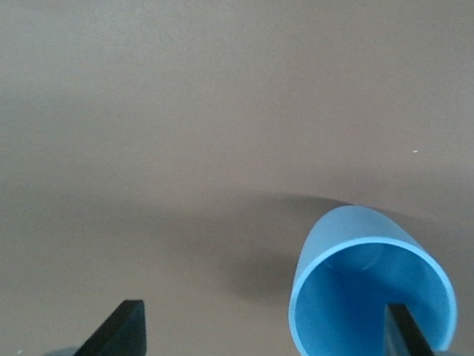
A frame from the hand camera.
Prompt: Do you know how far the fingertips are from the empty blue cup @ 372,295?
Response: 129 mm

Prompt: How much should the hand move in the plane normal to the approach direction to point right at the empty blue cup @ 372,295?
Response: right: 63 mm / down: 41 mm

